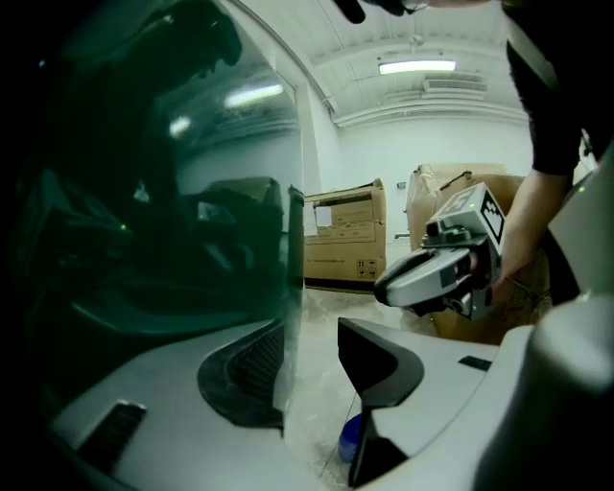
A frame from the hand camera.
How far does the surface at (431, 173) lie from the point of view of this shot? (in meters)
0.518 m
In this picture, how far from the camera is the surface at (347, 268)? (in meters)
0.739 m
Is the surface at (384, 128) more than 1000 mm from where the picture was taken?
Yep
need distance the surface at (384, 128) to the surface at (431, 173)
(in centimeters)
307.5 cm
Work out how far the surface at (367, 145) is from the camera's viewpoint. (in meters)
2.606 m
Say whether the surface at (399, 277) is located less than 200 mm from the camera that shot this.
Yep
